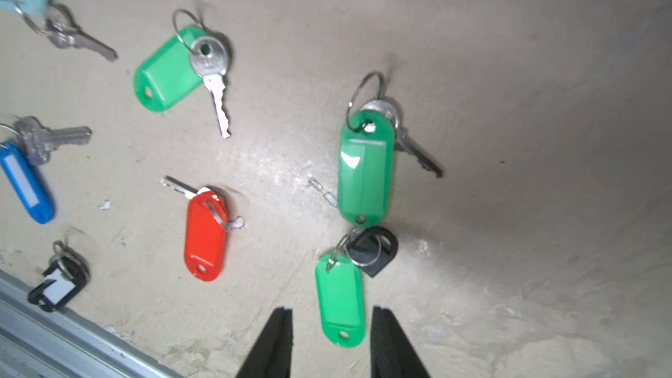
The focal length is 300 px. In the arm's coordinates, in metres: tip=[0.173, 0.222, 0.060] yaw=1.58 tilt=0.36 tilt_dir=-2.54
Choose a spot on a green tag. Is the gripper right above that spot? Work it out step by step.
Green tag: pixel (340, 285)
Going straight down, the gripper lands at: (352, 260)
Error right in the image ≈ -0.005 m
Error up in the image ≈ -0.015 m
Image right, in the arm's axes = (cos(yaw), sin(yaw)) = (cos(1.58), sin(1.58)) = (-0.009, 1.000)
Image up, in the arm's axes = (-sin(yaw), cos(yaw)) = (-1.000, -0.009)
Move = error right * image right + error up * image up = -0.005 * (-0.009, 1.000) + (-0.015) * (-1.000, -0.009) = (0.015, -0.005) m
Target = tip + move = (0.173, 0.222) + (0.015, -0.005) = (0.188, 0.217) m
Length of the move = sqrt(0.015^2 + (-0.005)^2) = 0.016 m
Lined up (within 0.02 m)? 0.016 < 0.02, so yes
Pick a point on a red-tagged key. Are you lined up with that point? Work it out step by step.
Red-tagged key: pixel (206, 210)
Going straight down, the gripper lands at: (352, 260)
Error right in the image ≈ -0.072 m
Error up in the image ≈ 0.017 m
Image right, in the arm's axes = (cos(yaw), sin(yaw)) = (cos(1.58), sin(1.58)) = (-0.009, 1.000)
Image up, in the arm's axes = (-sin(yaw), cos(yaw)) = (-1.000, -0.009)
Move = error right * image right + error up * image up = -0.072 * (-0.009, 1.000) + 0.017 * (-1.000, -0.009) = (-0.016, -0.072) m
Target = tip + move = (0.173, 0.222) + (-0.016, -0.072) = (0.157, 0.150) m
Length of the move = sqrt((-0.016)^2 + (-0.072)^2) = 0.074 m
Lined up (within 0.02 m)? 0.074 >= 0.02, so no
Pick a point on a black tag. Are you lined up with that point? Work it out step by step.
Black tag: pixel (373, 248)
Going straight down, the gripper lands at: (352, 260)
Error right in the image ≈ 0.010 m
Error up in the image ≈ 0.006 m
Image right, in the arm's axes = (cos(yaw), sin(yaw)) = (cos(1.58), sin(1.58)) = (-0.009, 1.000)
Image up, in the arm's axes = (-sin(yaw), cos(yaw)) = (-1.000, -0.009)
Move = error right * image right + error up * image up = 0.010 * (-0.009, 1.000) + 0.006 * (-1.000, -0.009) = (-0.006, 0.010) m
Target = tip + move = (0.173, 0.222) + (-0.006, 0.010) = (0.167, 0.232) m
Length of the move = sqrt((-0.006)^2 + 0.010^2) = 0.012 m
Lined up (within 0.02 m)? 0.012 < 0.02, so yes
